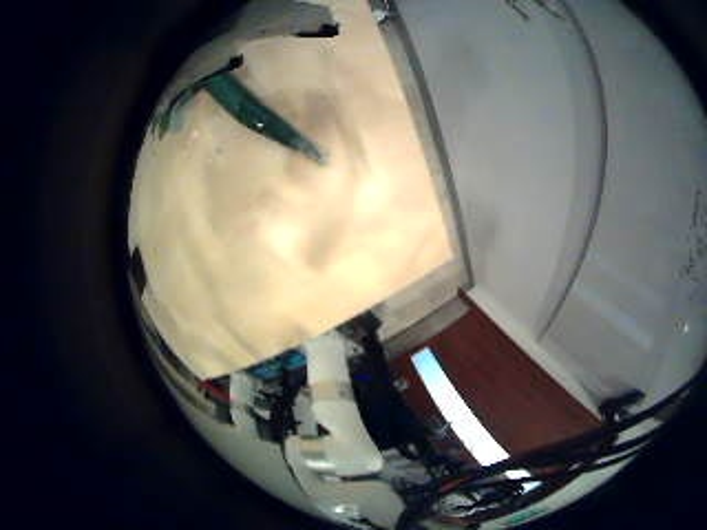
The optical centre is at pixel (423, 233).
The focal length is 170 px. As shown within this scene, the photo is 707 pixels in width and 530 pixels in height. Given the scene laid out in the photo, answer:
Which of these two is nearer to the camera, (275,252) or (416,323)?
(275,252)

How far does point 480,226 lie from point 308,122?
3.395ft

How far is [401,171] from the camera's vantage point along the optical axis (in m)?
0.23

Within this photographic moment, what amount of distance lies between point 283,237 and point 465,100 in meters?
0.82

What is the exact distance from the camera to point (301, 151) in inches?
5.88

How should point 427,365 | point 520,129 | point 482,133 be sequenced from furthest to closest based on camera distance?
1. point 427,365
2. point 482,133
3. point 520,129

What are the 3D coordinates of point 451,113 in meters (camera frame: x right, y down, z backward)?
(0.137, -0.608, -0.722)

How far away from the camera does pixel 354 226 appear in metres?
0.23

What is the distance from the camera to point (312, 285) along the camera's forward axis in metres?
0.23

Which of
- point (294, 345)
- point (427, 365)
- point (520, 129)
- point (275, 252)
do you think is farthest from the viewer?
point (427, 365)

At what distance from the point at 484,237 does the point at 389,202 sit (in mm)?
942

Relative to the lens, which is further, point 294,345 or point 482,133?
point 482,133

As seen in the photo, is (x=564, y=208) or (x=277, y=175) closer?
(x=277, y=175)

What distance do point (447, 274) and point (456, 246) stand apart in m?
0.30

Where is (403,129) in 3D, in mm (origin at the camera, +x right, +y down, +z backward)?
(-30, -143, -203)

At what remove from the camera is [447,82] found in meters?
0.61

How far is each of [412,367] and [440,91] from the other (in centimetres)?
194.1

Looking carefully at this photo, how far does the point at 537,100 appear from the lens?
355 millimetres

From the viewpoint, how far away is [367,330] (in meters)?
0.76

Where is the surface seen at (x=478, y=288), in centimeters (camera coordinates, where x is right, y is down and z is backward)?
(53.5, 54.7, -156.9)

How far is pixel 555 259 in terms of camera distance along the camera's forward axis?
0.61 meters

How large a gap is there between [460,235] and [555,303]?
0.84 m

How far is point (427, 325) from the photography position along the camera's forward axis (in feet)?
5.01
